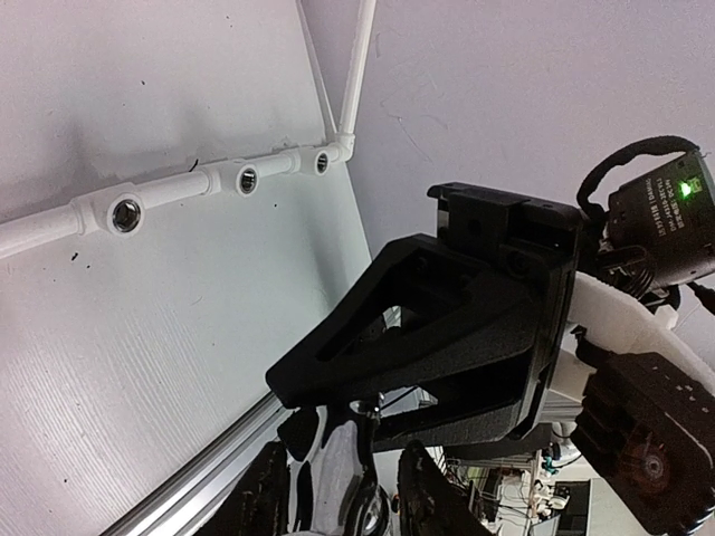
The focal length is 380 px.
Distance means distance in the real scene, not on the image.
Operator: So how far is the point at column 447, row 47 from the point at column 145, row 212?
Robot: 519 mm
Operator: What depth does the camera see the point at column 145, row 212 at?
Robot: 343 mm
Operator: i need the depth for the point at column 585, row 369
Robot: 118 mm
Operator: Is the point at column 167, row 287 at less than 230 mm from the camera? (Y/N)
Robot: N
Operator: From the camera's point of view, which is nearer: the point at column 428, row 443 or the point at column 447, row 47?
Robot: The point at column 428, row 443
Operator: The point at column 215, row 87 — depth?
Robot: 428 mm
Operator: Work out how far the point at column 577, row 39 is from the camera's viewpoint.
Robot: 441 mm
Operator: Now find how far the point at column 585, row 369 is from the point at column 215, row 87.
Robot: 479 mm
